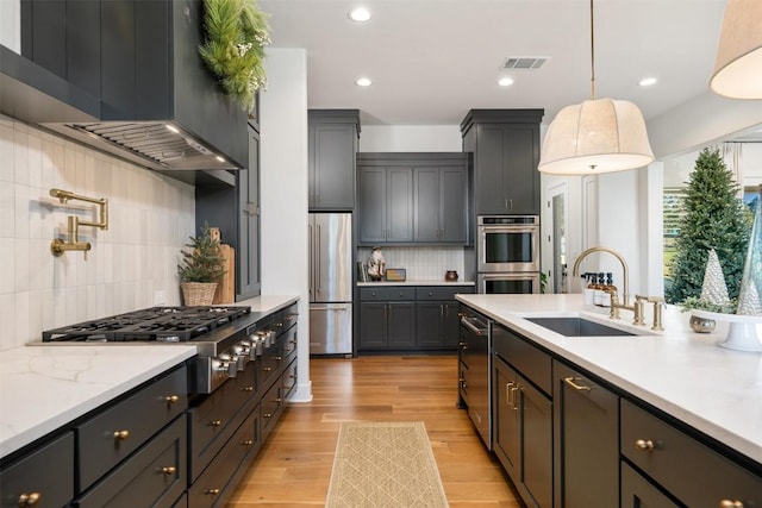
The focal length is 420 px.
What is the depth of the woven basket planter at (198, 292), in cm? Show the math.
Endpoints: (180, 286), (217, 286)
Actual size ≈ 24.3 cm
Apparent size = 217 - 180 = 37 px
Depth = focal length * actual size / apparent size = 420 * 24.3 / 37 = 275.8 cm
